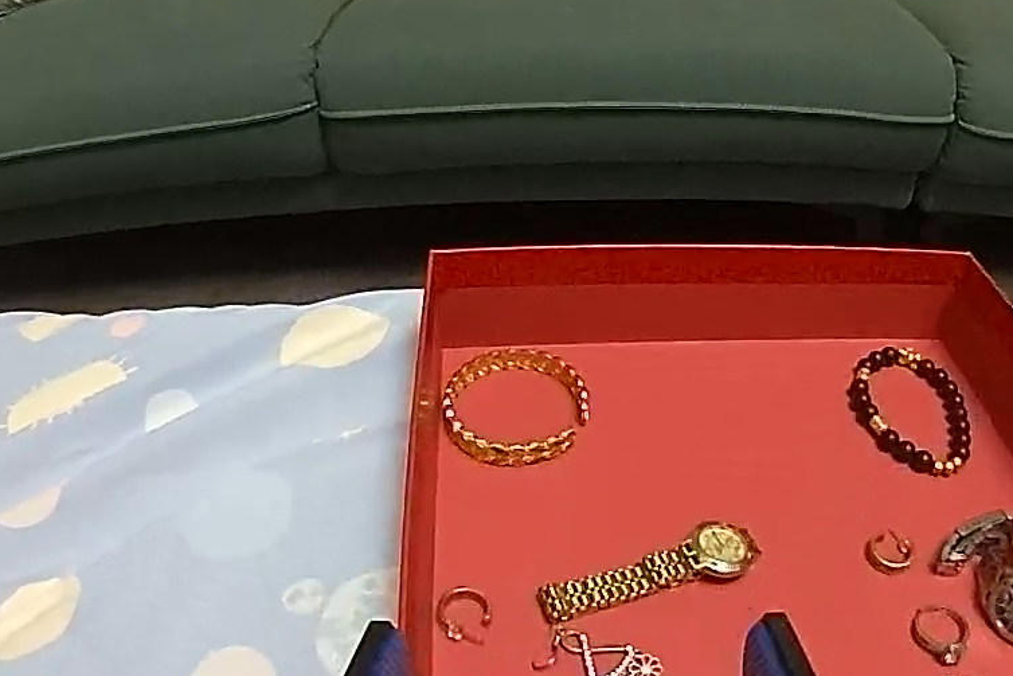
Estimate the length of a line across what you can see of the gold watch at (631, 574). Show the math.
Real span ≈ 7.5 cm
Edge pixels: (537, 600), (755, 541)
Apparent span = √((755 − 537)² + (600 − 541)²) = 226 px
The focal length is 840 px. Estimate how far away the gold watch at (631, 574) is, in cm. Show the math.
Depth = focal length × real span ÷ apparent span = 840 × 7.5 ÷ 226 = 27.9 cm
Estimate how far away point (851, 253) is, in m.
0.336
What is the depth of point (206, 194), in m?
0.850
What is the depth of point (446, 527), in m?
0.281
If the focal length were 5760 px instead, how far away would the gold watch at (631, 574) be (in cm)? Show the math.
Depth = focal length × real span ÷ apparent span = 5760 × 7.5 ÷ 226 = 191.2 cm
